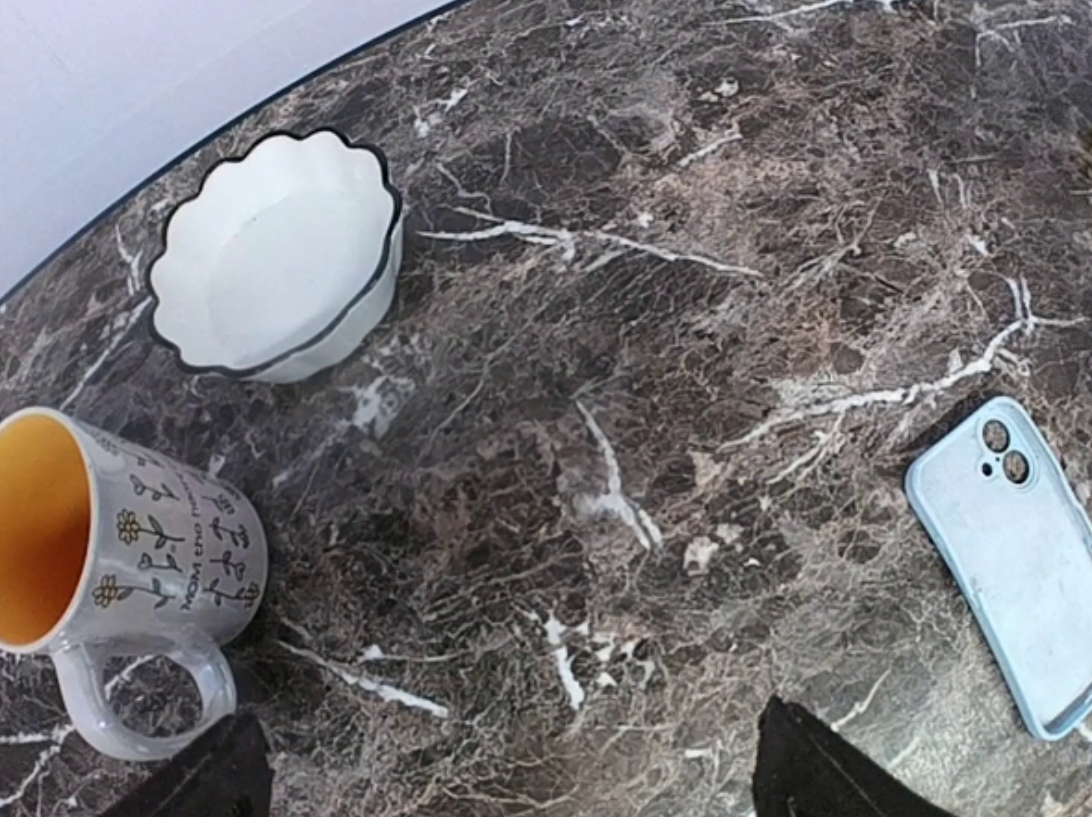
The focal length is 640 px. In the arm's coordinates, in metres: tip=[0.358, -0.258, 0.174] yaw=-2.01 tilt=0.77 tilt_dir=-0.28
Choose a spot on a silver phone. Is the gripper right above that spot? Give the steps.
Silver phone: pixel (998, 506)
Spot straight below the gripper: (573, 679)
Offset right in the image: about 0.197 m
Offset up in the image: about 0.053 m
Image right, in the arm's axes = (cos(yaw), sin(yaw)) = (cos(-2.01), sin(-2.01)) = (-0.425, -0.905)
Image up, in the arm's axes = (-sin(yaw), cos(yaw)) = (0.905, -0.425)
Move = offset right * image right + offset up * image up = 0.197 * (-0.425, -0.905) + 0.053 * (0.905, -0.425) = (-0.036, -0.201) m
New position = tip + move = (0.358, -0.258) + (-0.036, -0.201) = (0.322, -0.459) m
Length of the move = sqrt((-0.036)^2 + (-0.201)^2) = 0.204 m
Lined up (within 0.02 m)? 0.204 >= 0.02, so no
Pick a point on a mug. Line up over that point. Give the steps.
Mug: pixel (99, 551)
Spot straight below the gripper: (573, 679)
Offset right in the image: about -0.135 m
Offset up in the image: about 0.038 m
Image right, in the arm's axes = (cos(yaw), sin(yaw)) = (cos(-2.01), sin(-2.01)) = (-0.425, -0.905)
Image up, in the arm's axes = (-sin(yaw), cos(yaw)) = (0.905, -0.425)
Move = offset right * image right + offset up * image up = -0.135 * (-0.425, -0.905) + 0.038 * (0.905, -0.425) = (0.092, 0.106) m
New position = tip + move = (0.358, -0.258) + (0.092, 0.106) = (0.450, -0.152) m
Length of the move = sqrt(0.092^2 + 0.106^2) = 0.140 m
Lined up to begin with (within 0.02 m)? 0.140 >= 0.02, so no
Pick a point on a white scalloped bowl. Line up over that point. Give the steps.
White scalloped bowl: pixel (273, 278)
Spot straight below the gripper: (573, 679)
Offset right in the image: about -0.146 m
Offset up in the image: about 0.195 m
Image right, in the arm's axes = (cos(yaw), sin(yaw)) = (cos(-2.01), sin(-2.01)) = (-0.425, -0.905)
Image up, in the arm's axes = (-sin(yaw), cos(yaw)) = (0.905, -0.425)
Move = offset right * image right + offset up * image up = -0.146 * (-0.425, -0.905) + 0.195 * (0.905, -0.425) = (0.239, 0.049) m
New position = tip + move = (0.358, -0.258) + (0.239, 0.049) = (0.597, -0.209) m
Length of the move = sqrt(0.239^2 + 0.049^2) = 0.244 m
Lined up to begin with (within 0.02 m)? 0.244 >= 0.02, so no
